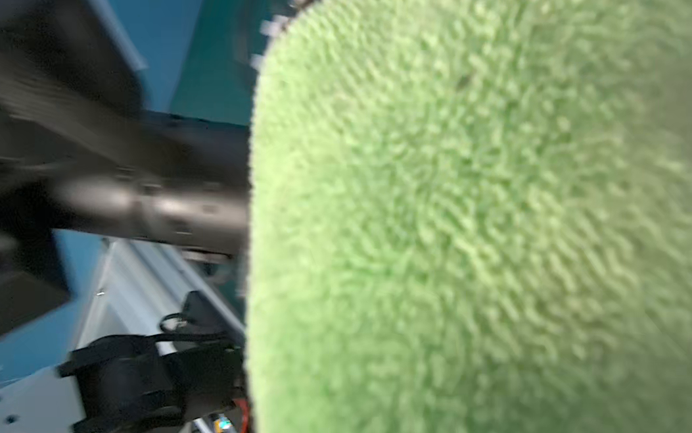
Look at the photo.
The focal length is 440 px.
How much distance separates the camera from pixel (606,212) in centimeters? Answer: 4.3 centimeters
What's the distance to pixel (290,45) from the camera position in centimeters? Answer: 6.6 centimeters
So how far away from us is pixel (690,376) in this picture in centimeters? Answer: 4.3 centimeters
